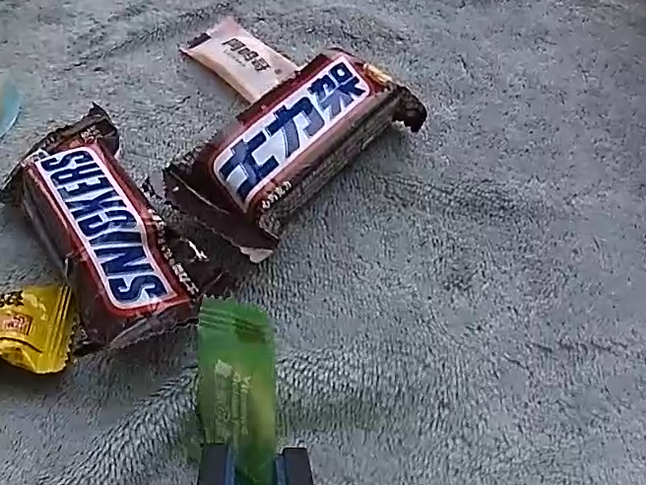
what length is the green wrapper at (x=234, y=334)
Measure in m. ~0.036 meters
Give me the width of the green wrapper at (x=234, y=334), please. Measure in m. ~0.016 meters
What is the Euclidean distance between the green wrapper at (x=234, y=334) and the candy packet at (x=27, y=325) in m? ~0.053 meters
